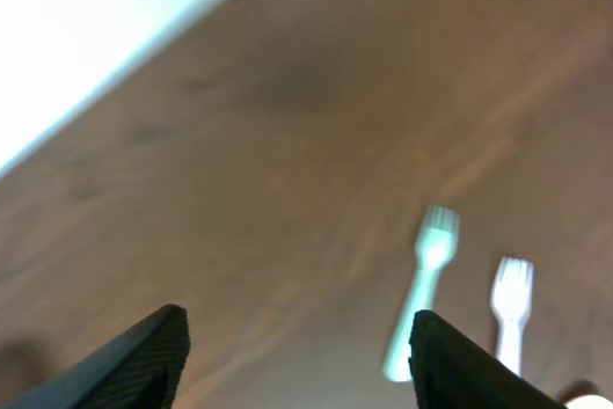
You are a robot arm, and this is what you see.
Operator: Tell me whether the white fork at (510, 294) sits left of the fingers. Reply YES or NO.
Robot: NO
Operator: Would moving the gripper 8 cm in its pointing direction leave it still before the white fork at (510, 294)? Reply YES or NO.
Robot: YES
